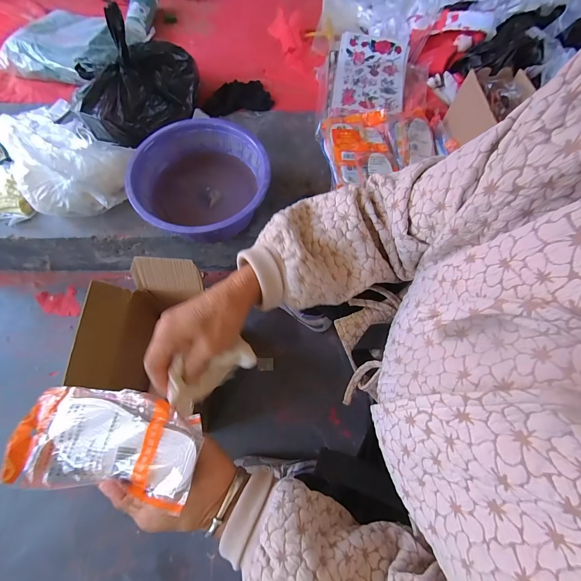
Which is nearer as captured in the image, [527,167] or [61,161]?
[527,167]

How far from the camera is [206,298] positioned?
0.27 metres

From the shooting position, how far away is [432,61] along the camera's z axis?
83.8 cm

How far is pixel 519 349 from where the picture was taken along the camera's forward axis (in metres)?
0.17

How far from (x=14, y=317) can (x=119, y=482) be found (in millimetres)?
788

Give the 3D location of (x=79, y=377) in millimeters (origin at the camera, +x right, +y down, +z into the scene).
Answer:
(-382, 158, 528)

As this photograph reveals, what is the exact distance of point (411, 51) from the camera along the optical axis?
84.6cm

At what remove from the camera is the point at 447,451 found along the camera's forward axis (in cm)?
17.9

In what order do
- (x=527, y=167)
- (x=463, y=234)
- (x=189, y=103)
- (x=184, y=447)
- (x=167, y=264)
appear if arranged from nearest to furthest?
1. (x=527, y=167)
2. (x=463, y=234)
3. (x=184, y=447)
4. (x=167, y=264)
5. (x=189, y=103)

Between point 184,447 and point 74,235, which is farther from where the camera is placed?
point 74,235

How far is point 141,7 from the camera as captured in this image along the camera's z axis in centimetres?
86.7

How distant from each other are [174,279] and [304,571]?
1.665 feet

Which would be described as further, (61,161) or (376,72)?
(376,72)

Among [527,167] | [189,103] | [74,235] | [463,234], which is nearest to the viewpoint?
[527,167]

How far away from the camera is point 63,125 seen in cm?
76.7

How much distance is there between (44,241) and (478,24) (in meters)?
1.24

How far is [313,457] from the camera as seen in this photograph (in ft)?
2.19

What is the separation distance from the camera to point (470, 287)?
20.7 cm

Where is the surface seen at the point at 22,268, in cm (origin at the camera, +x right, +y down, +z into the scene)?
(-73.2, -5.9, 80.0)

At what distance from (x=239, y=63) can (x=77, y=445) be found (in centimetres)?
100.5

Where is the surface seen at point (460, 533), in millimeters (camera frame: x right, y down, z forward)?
(103, 147, 178)

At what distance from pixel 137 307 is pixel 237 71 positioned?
29.72 inches

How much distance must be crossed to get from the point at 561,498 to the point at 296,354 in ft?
2.17
